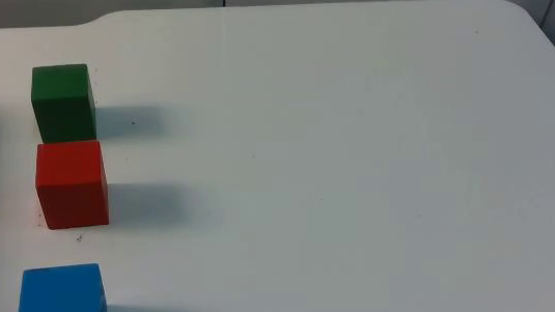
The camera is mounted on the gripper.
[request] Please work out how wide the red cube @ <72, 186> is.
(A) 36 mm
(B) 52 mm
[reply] B
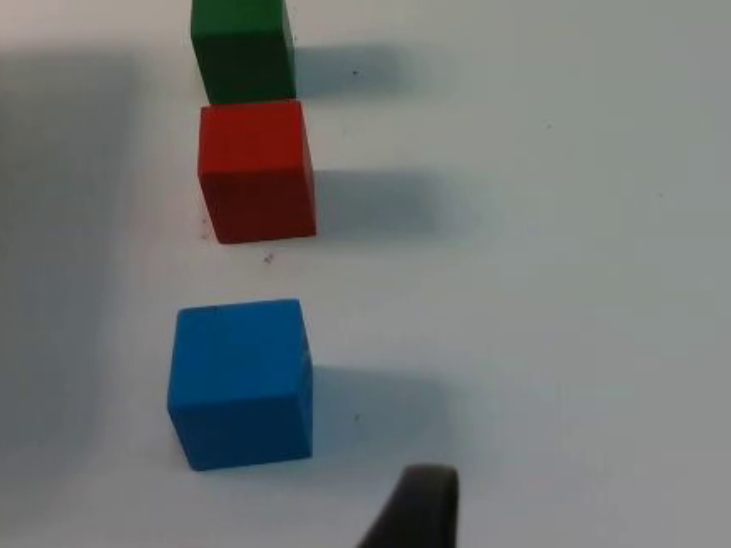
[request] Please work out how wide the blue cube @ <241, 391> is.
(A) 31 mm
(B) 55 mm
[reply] B
